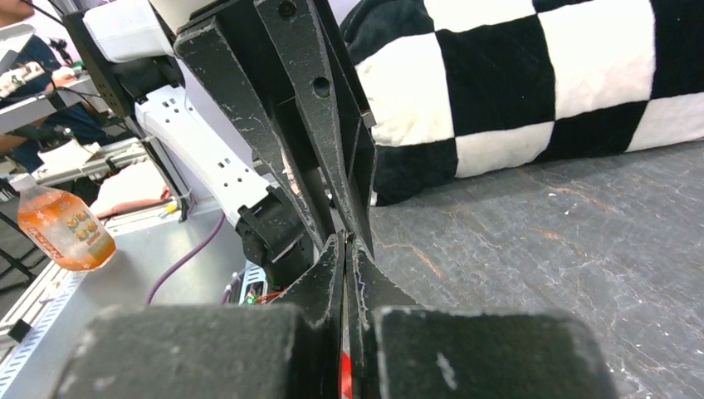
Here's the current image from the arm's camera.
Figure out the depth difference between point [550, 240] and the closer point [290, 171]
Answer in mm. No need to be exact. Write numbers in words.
three hundred thirty-one millimetres
